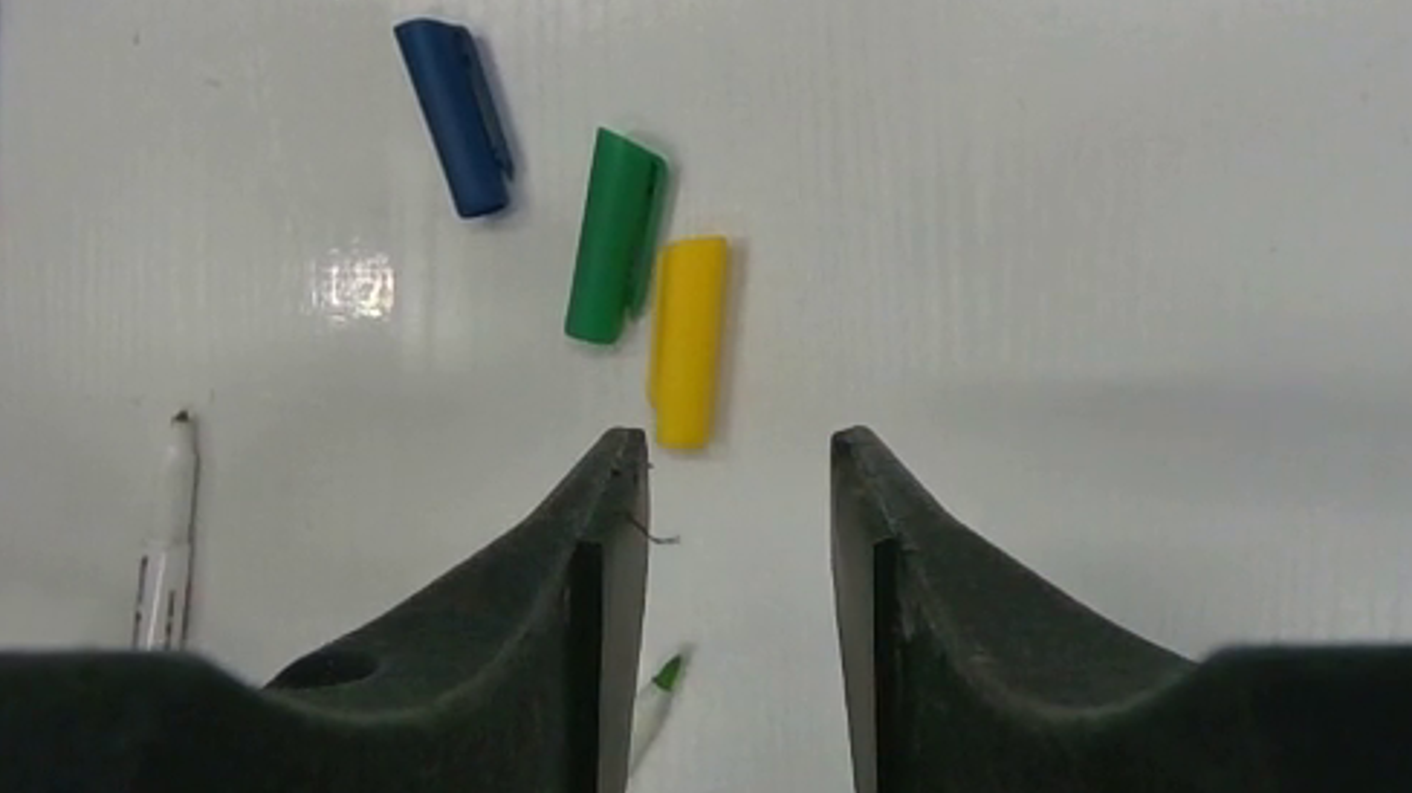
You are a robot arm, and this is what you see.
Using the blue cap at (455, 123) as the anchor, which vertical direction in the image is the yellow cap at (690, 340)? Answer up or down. down
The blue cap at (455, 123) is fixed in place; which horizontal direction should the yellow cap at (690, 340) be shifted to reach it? left
